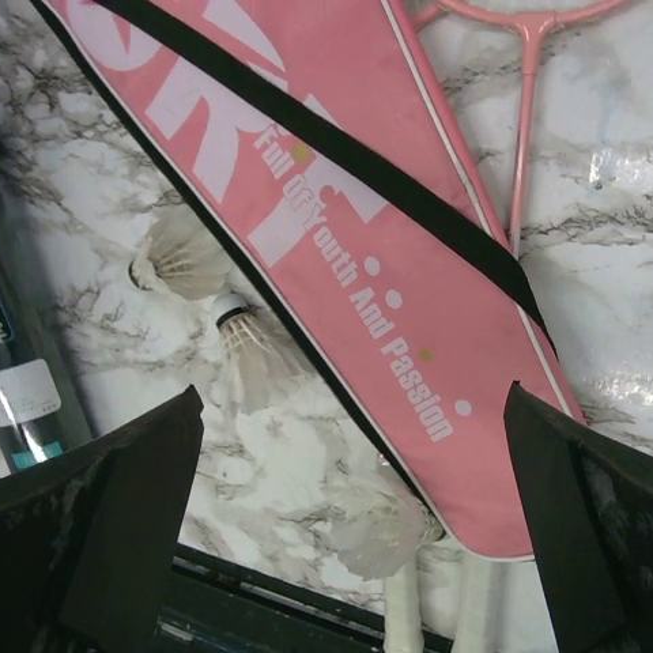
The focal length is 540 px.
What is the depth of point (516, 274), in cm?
29.4
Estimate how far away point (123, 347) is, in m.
0.447
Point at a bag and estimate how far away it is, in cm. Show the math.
Location: (295, 119)
Edge pixels: (261, 293), (462, 137)
Span in pixels = sqrt((462 - 261)**2 + (293 - 137)**2) = 254 px
Physical span ~ 16.3 cm
Distance = focal length * physical span / span in pixels = 540 * 16.3 / 254 = 34.7 cm
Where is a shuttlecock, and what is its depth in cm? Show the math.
Location: (181, 259)
Edge pixels: (144, 240), (223, 283)
Span in pixels = sqrt((223 - 144)**2 + (283 - 240)**2) = 90 px
Physical span ~ 6.1 cm
Distance = focal length * physical span / span in pixels = 540 * 6.1 / 90 = 36.6 cm
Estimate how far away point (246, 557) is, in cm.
45.8
